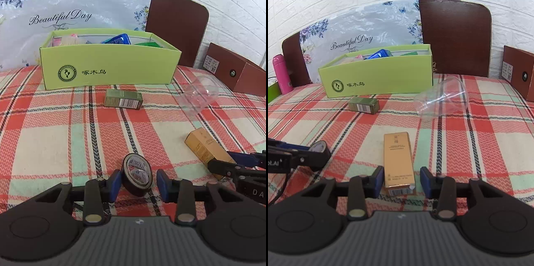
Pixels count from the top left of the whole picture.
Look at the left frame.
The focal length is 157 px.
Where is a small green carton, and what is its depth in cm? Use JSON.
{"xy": [123, 99], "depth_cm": 24.6}
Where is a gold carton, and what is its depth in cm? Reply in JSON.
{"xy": [202, 143], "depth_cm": 20.6}
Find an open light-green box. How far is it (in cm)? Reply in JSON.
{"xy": [110, 65], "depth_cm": 27.0}
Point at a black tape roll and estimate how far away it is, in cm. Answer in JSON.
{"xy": [137, 177], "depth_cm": 14.9}
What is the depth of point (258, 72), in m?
0.39
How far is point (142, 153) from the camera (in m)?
0.20
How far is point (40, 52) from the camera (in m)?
0.20
